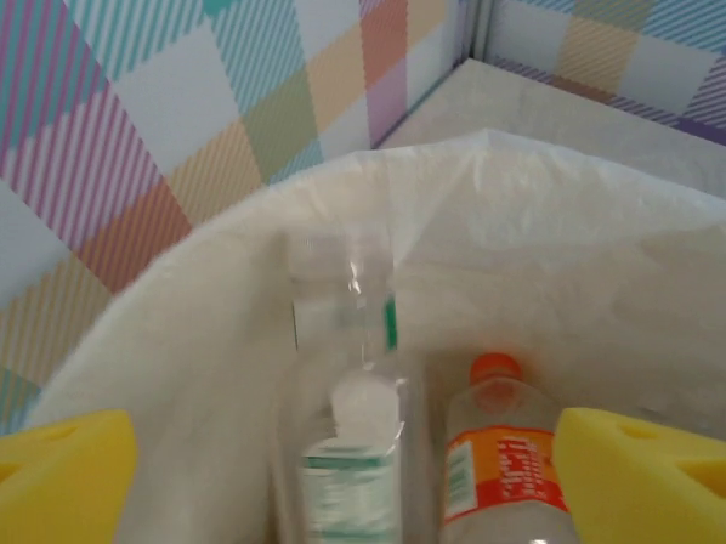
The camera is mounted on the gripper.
Input: how far do the fingers have to go forward to get to the bottle at [502, 488]
Use m. No need to be exact. Number only.
Output: 0.06
Input: Give me the side offset to the bottle at [502, 488], measured from the fingertips. Use m. No need to be exact. Number only. Count right as positive.
Output: +0.07
Input: Point the gripper at the bottle at [502, 488]: going by the camera picture, up or down?
Output: down
